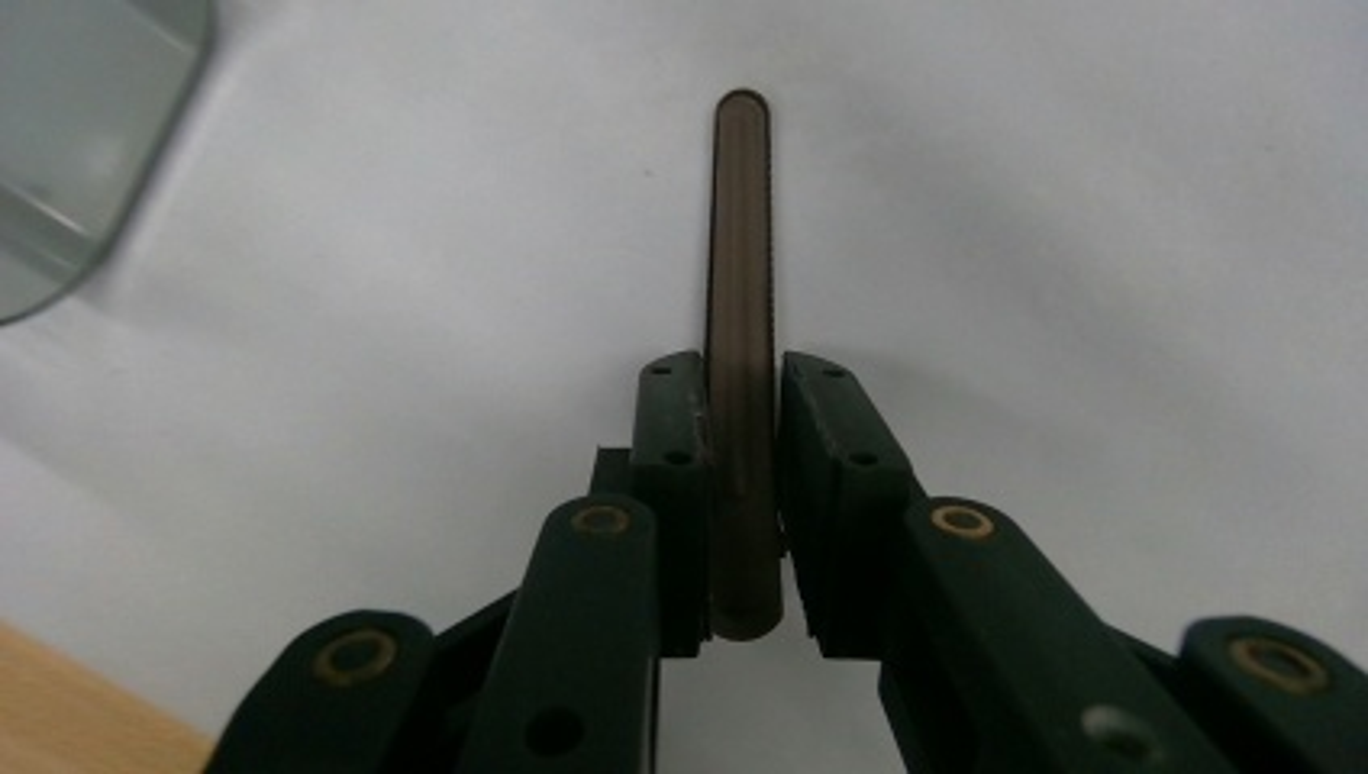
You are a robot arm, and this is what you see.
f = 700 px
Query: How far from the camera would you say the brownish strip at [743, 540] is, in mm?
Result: 87mm.
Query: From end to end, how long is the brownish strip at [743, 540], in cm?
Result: 7.6cm.
